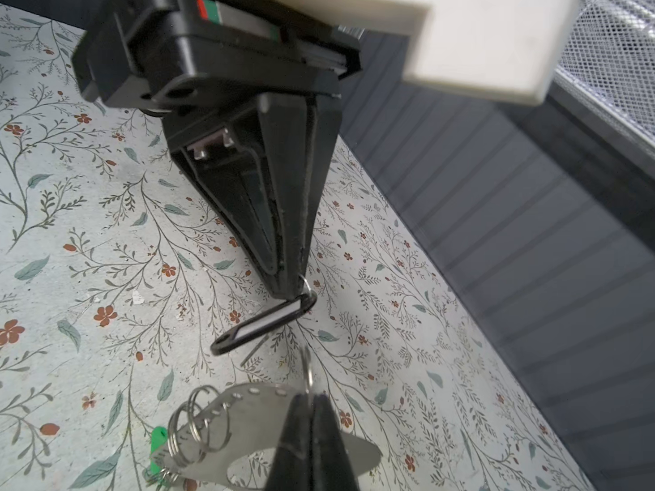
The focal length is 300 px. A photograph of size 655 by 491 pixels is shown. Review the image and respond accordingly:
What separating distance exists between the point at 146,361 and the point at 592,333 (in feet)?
2.161

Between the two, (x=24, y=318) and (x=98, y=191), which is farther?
(x=98, y=191)

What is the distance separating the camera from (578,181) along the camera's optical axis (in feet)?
1.720

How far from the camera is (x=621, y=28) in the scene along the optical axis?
15.93 inches

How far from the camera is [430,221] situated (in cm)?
71.4

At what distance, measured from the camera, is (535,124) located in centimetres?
56.0

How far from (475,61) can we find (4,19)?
2.229 feet

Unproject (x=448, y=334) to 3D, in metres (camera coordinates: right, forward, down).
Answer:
(0.211, 0.545, 0.145)

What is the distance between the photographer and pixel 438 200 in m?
0.697

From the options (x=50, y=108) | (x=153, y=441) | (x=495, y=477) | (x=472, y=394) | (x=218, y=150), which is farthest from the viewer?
(x=472, y=394)

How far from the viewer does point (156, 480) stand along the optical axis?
0.738 ft

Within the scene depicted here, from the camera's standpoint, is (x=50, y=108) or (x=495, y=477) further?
(x=495, y=477)

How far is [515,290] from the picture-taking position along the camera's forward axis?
602 mm

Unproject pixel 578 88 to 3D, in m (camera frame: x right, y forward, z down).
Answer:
(0.336, 0.420, -0.198)

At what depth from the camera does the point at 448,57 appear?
0.214 feet

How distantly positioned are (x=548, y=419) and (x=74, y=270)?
764mm

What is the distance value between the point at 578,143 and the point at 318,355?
0.534 m
